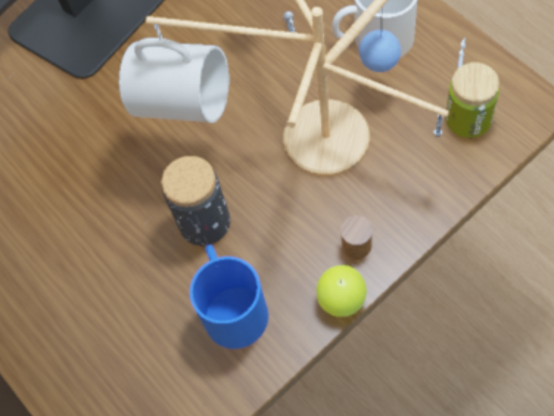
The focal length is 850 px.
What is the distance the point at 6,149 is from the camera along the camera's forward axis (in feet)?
4.080

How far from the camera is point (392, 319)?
199.2cm

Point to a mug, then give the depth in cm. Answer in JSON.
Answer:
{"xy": [174, 80], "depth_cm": 99.4}

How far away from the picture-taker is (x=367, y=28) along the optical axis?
3.934ft

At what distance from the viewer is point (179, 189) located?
1039 millimetres

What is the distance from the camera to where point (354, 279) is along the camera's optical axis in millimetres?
1052

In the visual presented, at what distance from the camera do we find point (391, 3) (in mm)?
1264

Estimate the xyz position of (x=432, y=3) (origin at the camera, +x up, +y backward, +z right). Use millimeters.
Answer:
(316, -1292, 240)

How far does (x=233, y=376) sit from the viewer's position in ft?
3.511

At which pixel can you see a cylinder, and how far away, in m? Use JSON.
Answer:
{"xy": [357, 236], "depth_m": 1.082}

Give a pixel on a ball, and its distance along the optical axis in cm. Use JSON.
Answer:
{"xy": [379, 50], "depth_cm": 110.4}

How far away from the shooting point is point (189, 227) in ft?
3.588
